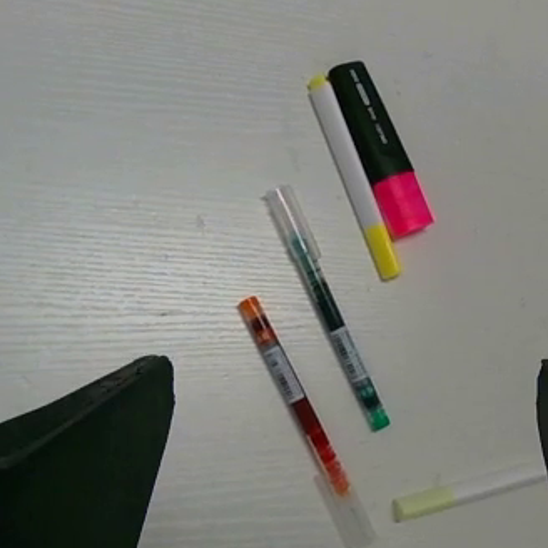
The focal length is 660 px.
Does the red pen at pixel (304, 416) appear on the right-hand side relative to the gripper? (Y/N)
N
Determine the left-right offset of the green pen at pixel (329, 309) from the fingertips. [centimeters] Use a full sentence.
Seen from the wrist camera, the green pen at pixel (329, 309) is offset from the fingertips by 2.0 centimeters to the left.
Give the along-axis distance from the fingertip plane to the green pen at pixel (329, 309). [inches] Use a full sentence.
The approach depth from the fingertips to the green pen at pixel (329, 309) is about 5.3 inches.
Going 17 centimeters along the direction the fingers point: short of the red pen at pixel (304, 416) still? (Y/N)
N
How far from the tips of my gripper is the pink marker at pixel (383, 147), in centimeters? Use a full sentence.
The pink marker at pixel (383, 147) is located 24.8 centimeters from the end effector's fingertips.
